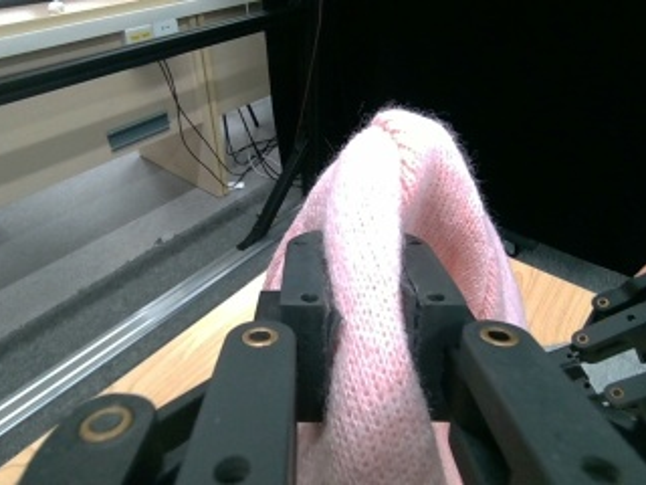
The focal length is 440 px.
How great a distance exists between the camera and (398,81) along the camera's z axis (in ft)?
4.40

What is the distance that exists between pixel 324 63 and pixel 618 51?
2.531 feet

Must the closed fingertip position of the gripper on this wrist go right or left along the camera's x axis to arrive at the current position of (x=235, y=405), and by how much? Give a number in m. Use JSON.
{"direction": "left", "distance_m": 0.018}

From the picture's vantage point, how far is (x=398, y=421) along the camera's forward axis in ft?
0.24

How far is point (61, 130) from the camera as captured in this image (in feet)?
3.80

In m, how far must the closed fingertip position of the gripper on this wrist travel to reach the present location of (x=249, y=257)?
1.36

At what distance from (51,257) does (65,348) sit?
0.42 meters

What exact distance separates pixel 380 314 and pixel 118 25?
131.4 centimetres

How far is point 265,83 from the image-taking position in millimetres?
1692

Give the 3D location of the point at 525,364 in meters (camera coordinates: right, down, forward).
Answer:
(0.029, 0.018, 0.064)

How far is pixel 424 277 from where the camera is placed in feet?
0.28

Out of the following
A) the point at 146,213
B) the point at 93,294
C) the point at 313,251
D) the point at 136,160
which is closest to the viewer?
the point at 313,251

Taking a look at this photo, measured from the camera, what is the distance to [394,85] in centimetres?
135.7

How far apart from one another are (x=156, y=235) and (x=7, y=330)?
0.53 metres

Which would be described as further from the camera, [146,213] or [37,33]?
[146,213]

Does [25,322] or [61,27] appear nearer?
[61,27]

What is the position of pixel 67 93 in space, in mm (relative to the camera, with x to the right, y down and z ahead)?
(-680, -395, 1130)

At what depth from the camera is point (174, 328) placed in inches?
48.01

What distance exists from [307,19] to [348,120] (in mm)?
363

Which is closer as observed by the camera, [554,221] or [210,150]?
[554,221]

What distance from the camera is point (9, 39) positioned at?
94.1cm

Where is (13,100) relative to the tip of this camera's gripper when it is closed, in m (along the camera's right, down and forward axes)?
(-0.549, -0.256, 0.627)

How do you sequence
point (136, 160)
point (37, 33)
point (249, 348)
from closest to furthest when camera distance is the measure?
point (249, 348)
point (37, 33)
point (136, 160)

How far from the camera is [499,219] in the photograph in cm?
138.3

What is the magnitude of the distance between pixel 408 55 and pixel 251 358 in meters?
1.36

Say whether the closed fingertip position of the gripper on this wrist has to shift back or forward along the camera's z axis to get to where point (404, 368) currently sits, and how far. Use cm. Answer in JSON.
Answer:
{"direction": "back", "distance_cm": 3.6}

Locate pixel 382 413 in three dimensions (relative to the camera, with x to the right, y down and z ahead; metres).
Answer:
(0.010, 0.029, 0.074)
